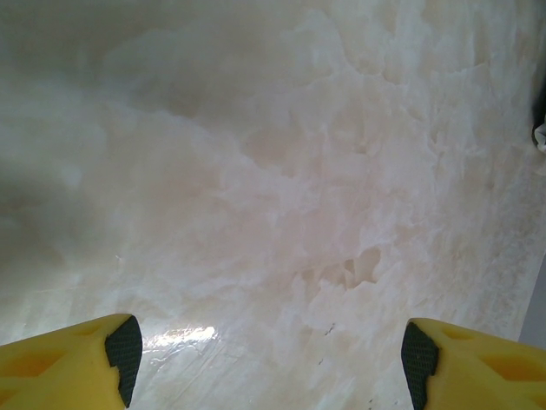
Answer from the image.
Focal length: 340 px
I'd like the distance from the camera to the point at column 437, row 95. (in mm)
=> Roughly 237 millimetres from the viewpoint.
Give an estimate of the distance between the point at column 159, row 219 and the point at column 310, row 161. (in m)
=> My estimate is 0.079 metres.
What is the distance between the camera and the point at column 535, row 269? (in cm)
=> I'd estimate 58.3 centimetres.
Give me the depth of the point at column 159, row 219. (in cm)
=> It's roughly 12.3 centimetres from the lens.
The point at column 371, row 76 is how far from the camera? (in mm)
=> Estimated at 185 millimetres.
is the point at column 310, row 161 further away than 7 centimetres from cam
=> yes
